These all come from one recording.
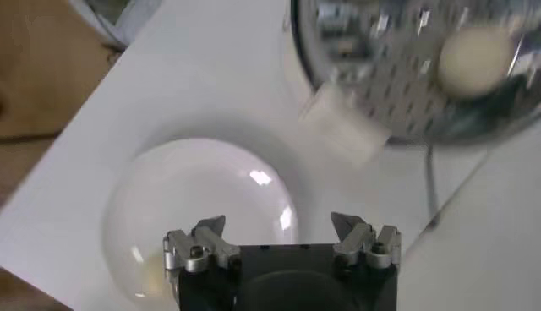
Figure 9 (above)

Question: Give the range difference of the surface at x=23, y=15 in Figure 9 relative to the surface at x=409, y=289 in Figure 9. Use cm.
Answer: by 50.6 centimetres

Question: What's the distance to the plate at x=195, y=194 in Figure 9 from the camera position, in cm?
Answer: The camera is 46.1 centimetres from the plate at x=195, y=194 in Figure 9.

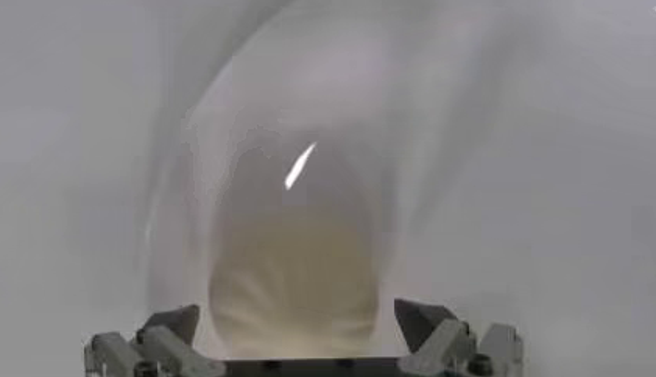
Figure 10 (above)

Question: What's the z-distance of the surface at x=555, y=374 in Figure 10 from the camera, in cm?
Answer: The depth is 26.9 centimetres.

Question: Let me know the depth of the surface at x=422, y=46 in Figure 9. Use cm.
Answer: It's roughly 32.4 centimetres from the lens.

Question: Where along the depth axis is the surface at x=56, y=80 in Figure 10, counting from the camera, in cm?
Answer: Roughly 24.5 centimetres from the viewpoint.

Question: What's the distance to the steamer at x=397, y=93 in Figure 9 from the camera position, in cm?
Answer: That's 33.0 centimetres.

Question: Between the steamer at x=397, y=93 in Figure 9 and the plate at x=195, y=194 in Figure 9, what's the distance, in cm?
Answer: ~33.5 centimetres

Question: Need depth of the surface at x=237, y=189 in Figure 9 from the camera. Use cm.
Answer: Depth: 46.7 centimetres.

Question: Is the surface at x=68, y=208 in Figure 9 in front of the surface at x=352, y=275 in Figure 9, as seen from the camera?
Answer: No.

